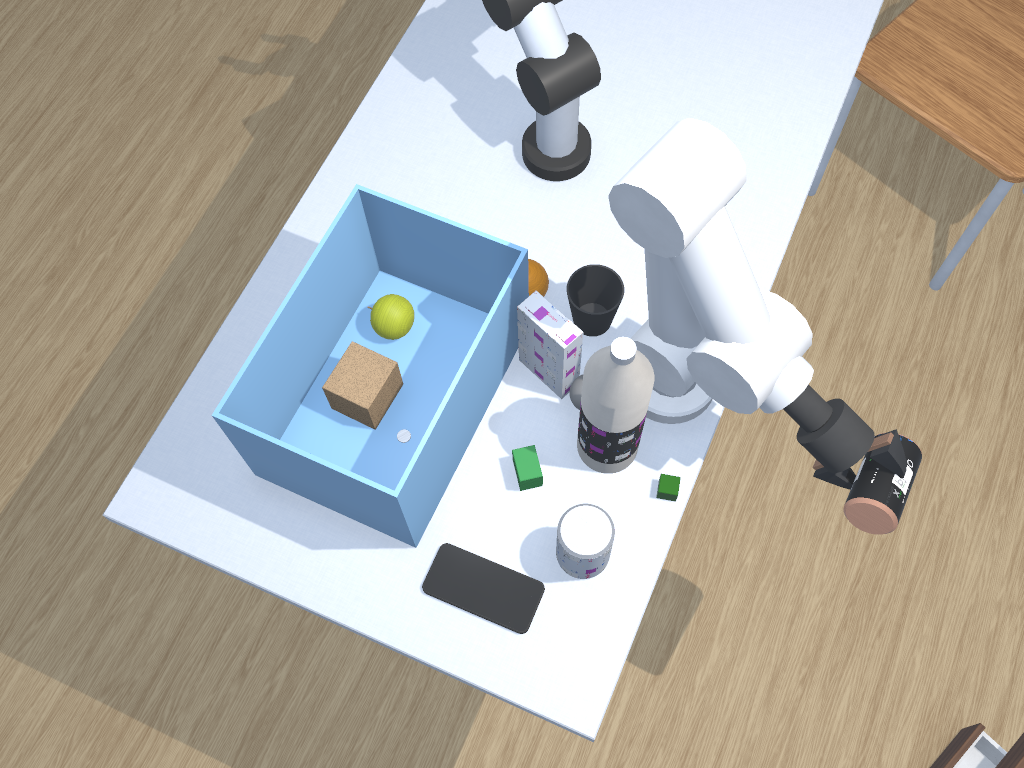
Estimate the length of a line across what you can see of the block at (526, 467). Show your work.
Actual size ≈ 5.6 cm
Edges: (522, 448), (532, 487)
Size in the image = √((532 - 522)² + (487 - 448)²) = 40 px
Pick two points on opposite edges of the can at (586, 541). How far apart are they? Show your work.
Actual size ≈ 7.0 cm
Edges: (557, 539), (612, 543)
Size in the image = √((612 - 557)² + (543 - 539)²) = 55 px
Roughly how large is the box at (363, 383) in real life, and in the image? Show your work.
Actual size ≈ 10.1 cm
Edges: (345, 414), (381, 355)
Size in the image = √((381 - 345)² + (414 - 355)²) = 69 px
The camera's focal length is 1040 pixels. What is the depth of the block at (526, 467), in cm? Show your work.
Depth = focal length · actual size / size in the image = 1040 · 5.6 / 40 = 145.6 cm
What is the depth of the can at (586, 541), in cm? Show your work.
Depth = focal length · actual size / size in the image = 1040 · 7.0 / 55 = 132.4 cm
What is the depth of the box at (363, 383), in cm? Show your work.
Depth = focal length · actual size / size in the image = 1040 · 10.1 / 69 = 152.2 cm
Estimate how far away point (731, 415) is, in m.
2.352
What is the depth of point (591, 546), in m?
1.327
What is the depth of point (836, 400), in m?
1.300
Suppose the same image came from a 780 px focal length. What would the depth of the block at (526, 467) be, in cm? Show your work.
Depth = focal length · actual size / size in the image = 780 · 5.6 / 40 = 109.2 cm
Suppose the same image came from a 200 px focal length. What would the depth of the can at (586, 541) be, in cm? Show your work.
Depth = focal length · actual size / size in the image = 200 · 7.0 / 55 = 25.5 cm
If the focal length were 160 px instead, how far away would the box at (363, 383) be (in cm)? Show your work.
Depth = focal length · actual size / size in the image = 160 · 10.1 / 69 = 23.4 cm
